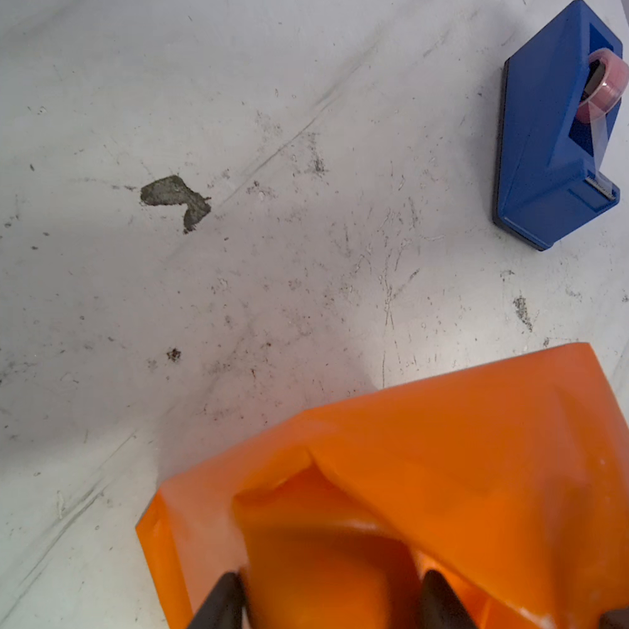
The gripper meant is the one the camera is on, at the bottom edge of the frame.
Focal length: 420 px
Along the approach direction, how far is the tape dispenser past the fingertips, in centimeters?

26.9

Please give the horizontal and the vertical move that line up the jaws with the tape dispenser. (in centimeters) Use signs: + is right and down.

(15.9, -8.8)

